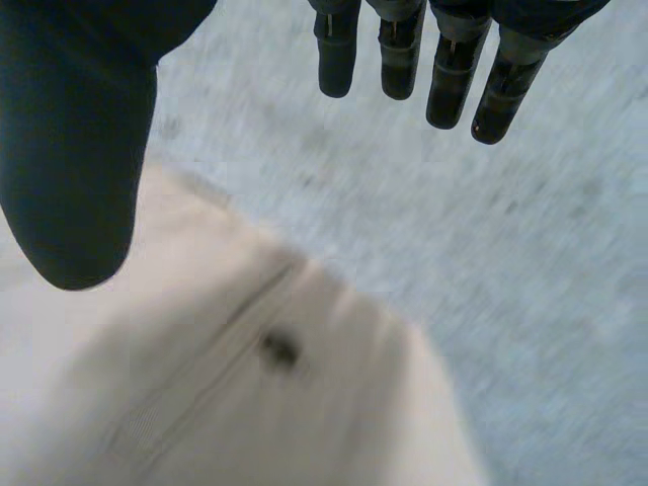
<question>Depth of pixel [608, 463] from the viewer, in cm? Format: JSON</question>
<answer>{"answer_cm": 52.3}</answer>
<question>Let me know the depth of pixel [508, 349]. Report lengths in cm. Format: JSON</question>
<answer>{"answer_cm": 51.7}</answer>
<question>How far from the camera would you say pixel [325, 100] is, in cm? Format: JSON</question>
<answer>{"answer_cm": 49.6}</answer>
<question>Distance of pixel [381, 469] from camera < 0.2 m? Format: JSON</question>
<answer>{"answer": true}</answer>
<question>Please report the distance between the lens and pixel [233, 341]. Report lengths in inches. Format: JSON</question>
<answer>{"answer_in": 5.8}</answer>
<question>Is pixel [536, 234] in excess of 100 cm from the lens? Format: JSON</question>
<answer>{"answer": false}</answer>
